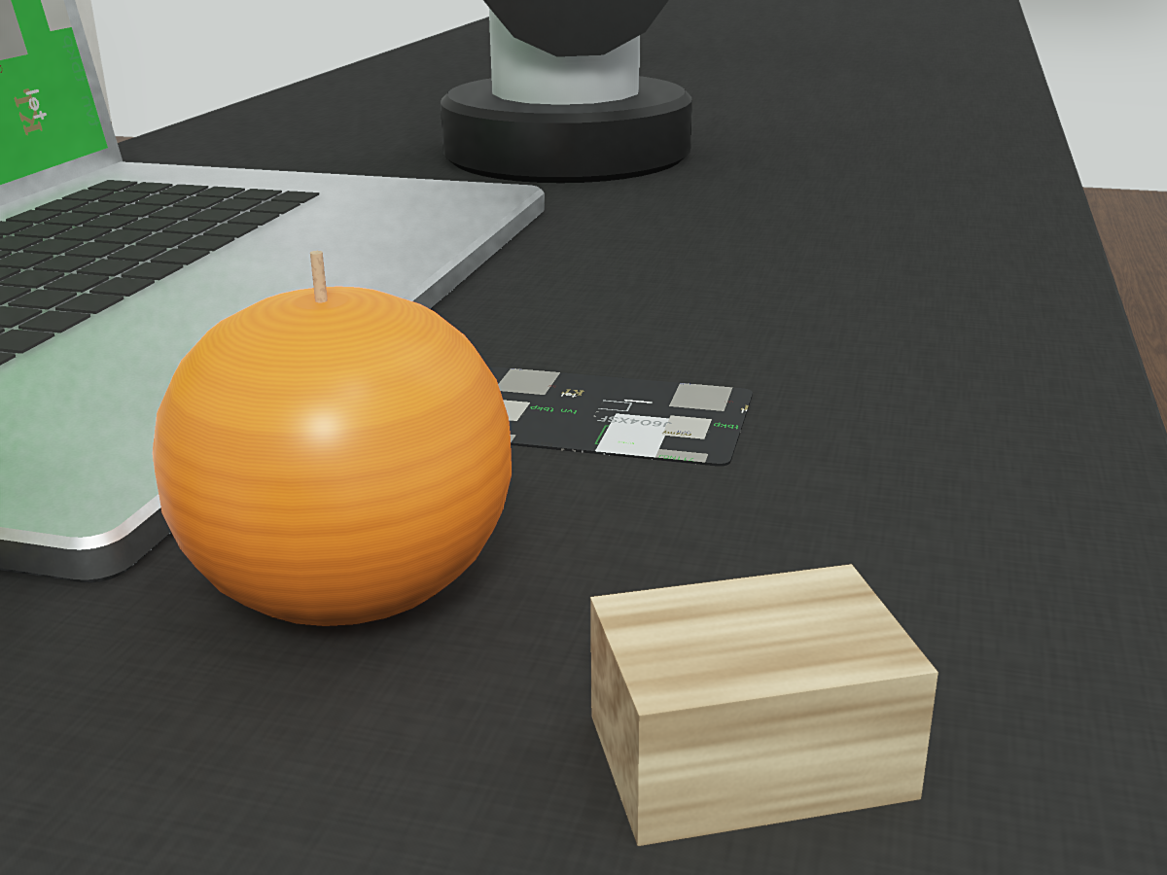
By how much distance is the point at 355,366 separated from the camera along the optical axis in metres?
0.236

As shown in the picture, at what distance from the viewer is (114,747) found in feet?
0.763

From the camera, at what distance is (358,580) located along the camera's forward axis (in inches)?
9.45

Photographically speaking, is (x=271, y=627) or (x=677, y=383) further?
(x=677, y=383)

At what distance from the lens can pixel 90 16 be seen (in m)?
4.766

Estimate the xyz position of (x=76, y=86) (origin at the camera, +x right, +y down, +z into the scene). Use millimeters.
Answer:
(-247, -171, 602)

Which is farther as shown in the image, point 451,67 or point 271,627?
point 451,67

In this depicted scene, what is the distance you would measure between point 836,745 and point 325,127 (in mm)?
644

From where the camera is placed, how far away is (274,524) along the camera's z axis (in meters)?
0.232

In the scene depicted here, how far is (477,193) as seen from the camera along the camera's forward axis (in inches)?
22.23

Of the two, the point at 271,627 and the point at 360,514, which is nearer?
the point at 360,514

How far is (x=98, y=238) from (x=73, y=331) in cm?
11.0

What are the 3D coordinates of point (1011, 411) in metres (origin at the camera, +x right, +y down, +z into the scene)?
(0.127, -0.008, 0.368)

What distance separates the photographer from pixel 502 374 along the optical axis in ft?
1.300

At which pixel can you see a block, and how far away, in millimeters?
(757, 702), 201 millimeters

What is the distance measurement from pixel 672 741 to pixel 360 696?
0.075 m

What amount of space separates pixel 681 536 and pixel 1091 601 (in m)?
0.094

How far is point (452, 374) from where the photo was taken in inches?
9.72
